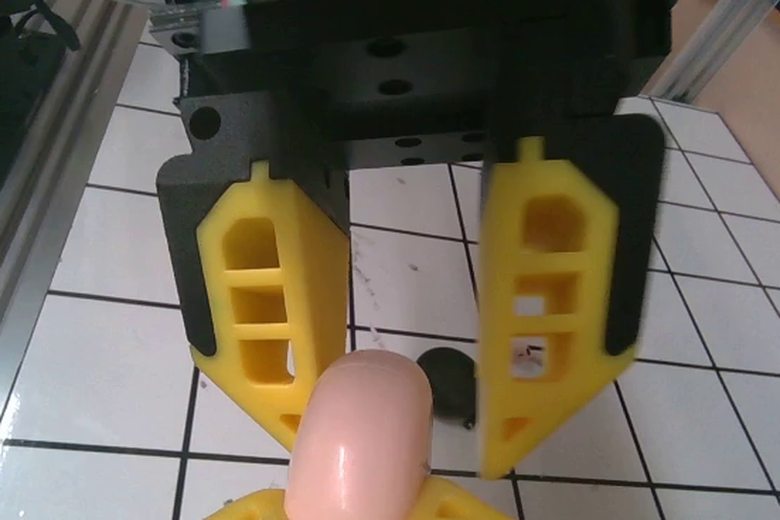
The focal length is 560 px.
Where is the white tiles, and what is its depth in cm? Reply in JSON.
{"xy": [64, 381], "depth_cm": 31.9}
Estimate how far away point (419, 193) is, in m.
0.487
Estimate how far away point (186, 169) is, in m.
0.105
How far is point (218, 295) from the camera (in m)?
0.108
